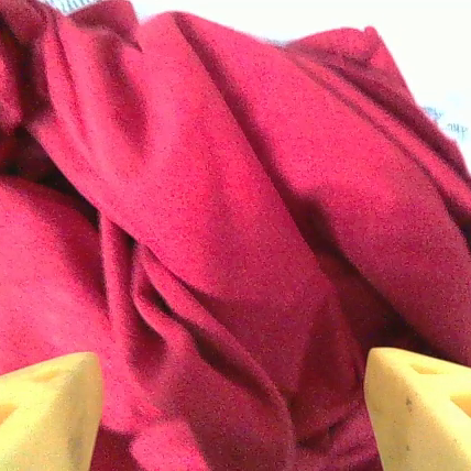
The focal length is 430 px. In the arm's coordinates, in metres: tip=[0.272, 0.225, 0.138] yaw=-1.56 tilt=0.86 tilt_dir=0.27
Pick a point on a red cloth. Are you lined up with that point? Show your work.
Red cloth: at (177, 196)
Where the gripper would land, going straight down: (288, 373)
Gap right in the image ≈ -0.028 m
Gap up in the image ≈ 0.059 m
Image right, in the arm's axes = (cos(yaw), sin(yaw)) = (cos(-1.56), sin(-1.56)) = (0.011, -1.000)
Image up, in the arm's axes = (-sin(yaw), cos(yaw)) = (1.000, 0.011)
Move = gap right * image right + gap up * image up = -0.028 * (0.011, -1.000) + 0.059 * (1.000, 0.011) = (0.059, 0.029) m
Goal = tip + move = (0.272, 0.225) + (0.059, 0.029) = (0.331, 0.254) m
Length of the move = sqrt(0.059^2 + 0.029^2) = 0.066 m
Lined up (within 0.02 m)? 0.066 >= 0.02, so no
